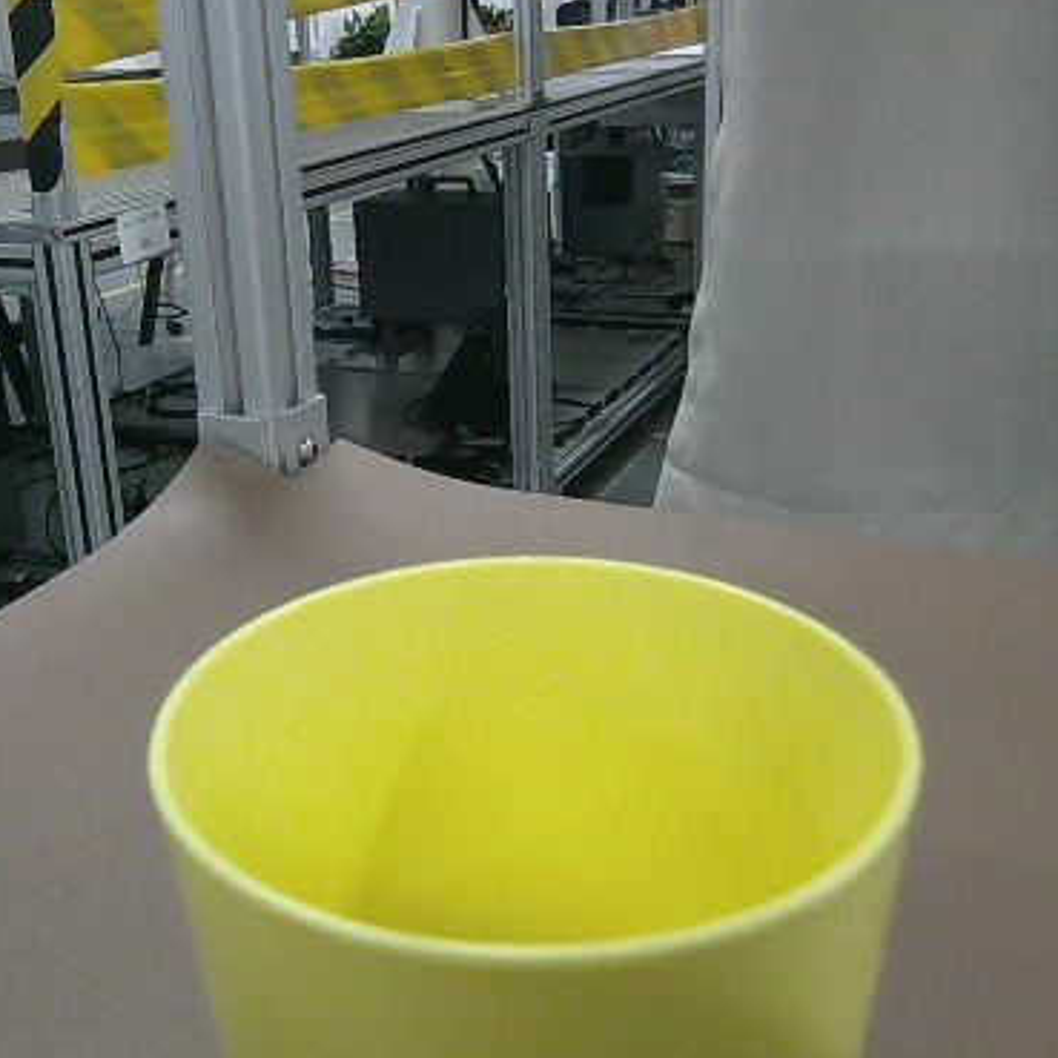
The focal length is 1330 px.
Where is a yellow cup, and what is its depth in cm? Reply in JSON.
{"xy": [534, 835], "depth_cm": 18.6}
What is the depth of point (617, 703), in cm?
17.8
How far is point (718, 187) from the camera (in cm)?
93.9
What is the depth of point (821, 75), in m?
0.897
